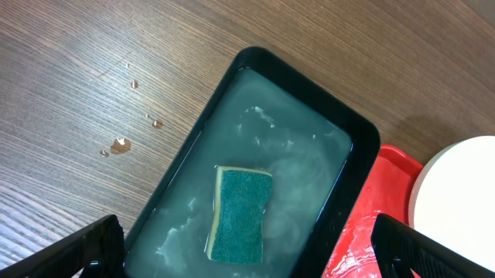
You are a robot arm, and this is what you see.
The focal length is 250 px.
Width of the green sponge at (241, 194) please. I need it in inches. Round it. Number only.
2
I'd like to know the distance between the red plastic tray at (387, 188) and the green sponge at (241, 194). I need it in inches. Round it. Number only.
8
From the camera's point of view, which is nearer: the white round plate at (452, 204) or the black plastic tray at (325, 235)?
black plastic tray
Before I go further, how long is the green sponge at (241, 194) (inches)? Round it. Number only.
4
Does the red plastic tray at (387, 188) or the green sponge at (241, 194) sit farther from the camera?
red plastic tray
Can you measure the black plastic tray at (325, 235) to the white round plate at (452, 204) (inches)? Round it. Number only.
8
